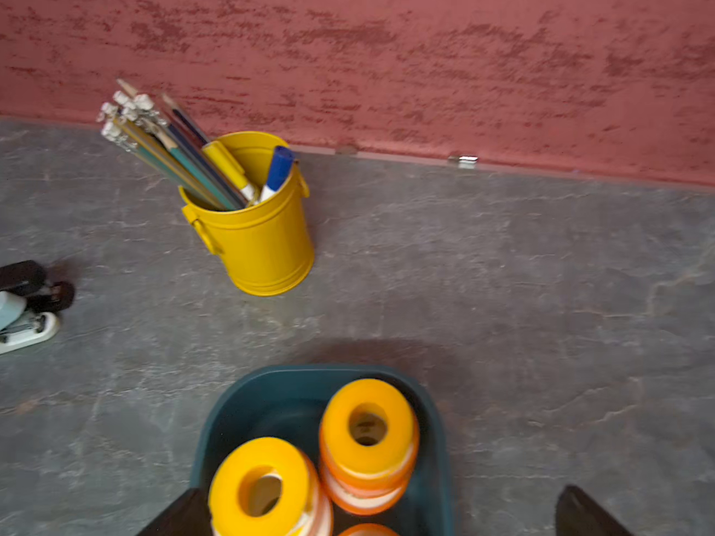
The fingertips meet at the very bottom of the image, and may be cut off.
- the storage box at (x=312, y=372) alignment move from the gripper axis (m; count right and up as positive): [-0.049, -0.078]
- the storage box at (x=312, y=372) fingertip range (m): 0.184
